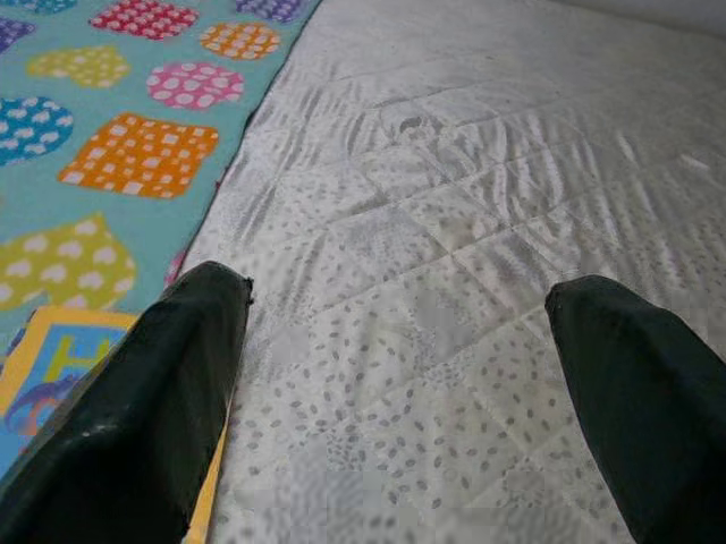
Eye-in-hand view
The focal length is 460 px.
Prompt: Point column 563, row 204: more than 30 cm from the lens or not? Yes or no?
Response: Yes

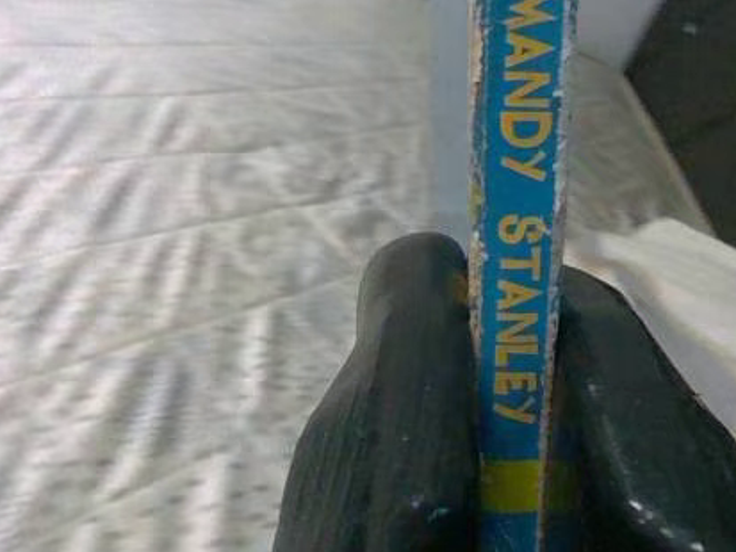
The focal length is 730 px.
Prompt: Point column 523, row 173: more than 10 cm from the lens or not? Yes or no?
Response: No

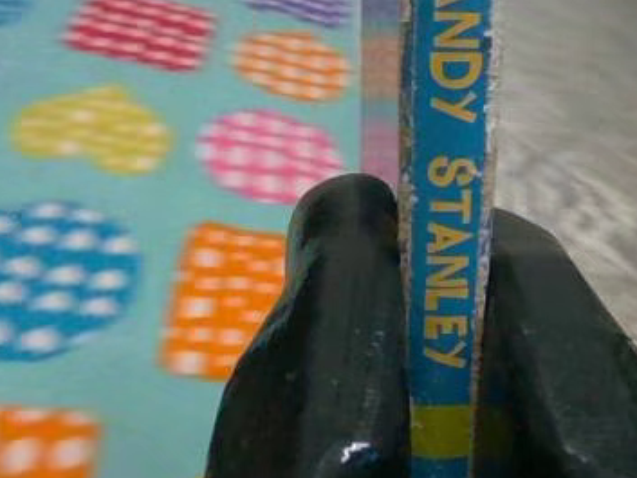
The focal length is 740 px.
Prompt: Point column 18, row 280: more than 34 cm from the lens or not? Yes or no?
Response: Yes

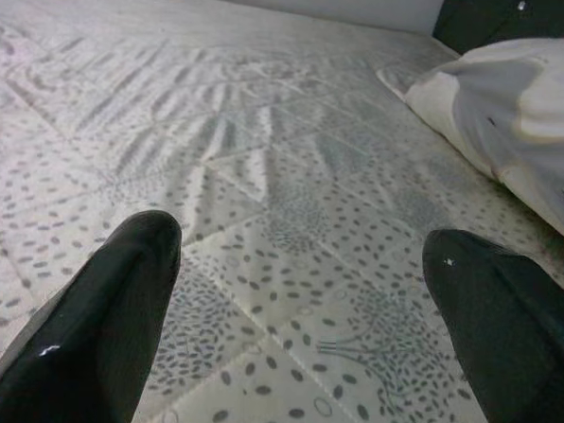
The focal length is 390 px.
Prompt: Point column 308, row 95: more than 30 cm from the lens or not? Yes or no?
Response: Yes

